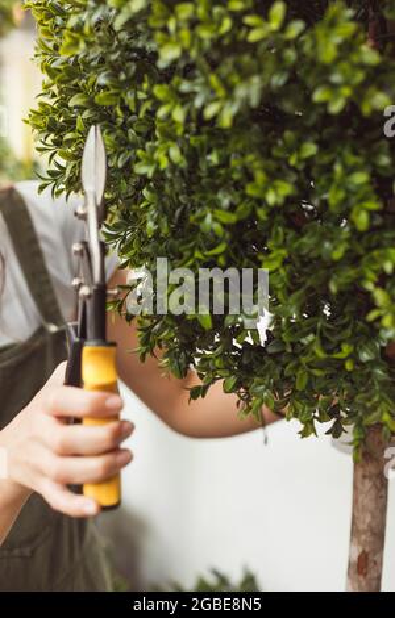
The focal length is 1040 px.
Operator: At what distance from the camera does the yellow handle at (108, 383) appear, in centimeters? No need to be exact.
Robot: around 64 cm
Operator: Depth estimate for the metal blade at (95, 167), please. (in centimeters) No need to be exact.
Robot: around 67 cm
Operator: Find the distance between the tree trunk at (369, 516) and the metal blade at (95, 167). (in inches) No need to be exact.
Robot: around 14 in
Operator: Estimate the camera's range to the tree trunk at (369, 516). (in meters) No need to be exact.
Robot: around 0.82 m
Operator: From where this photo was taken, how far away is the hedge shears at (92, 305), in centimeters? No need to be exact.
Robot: around 66 cm
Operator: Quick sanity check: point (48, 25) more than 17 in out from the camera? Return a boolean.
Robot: true
